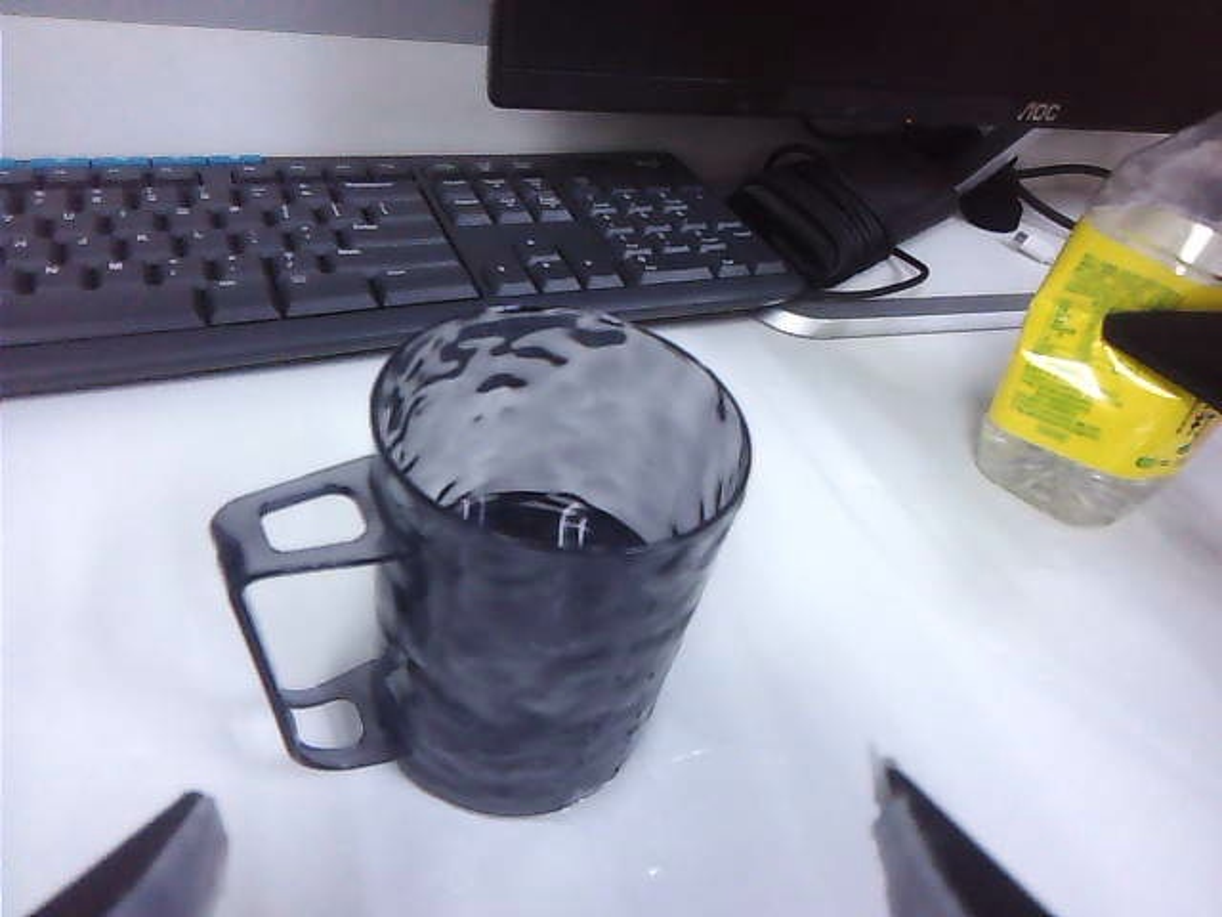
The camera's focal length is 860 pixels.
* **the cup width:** 3in
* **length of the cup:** 5in
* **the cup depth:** 6in
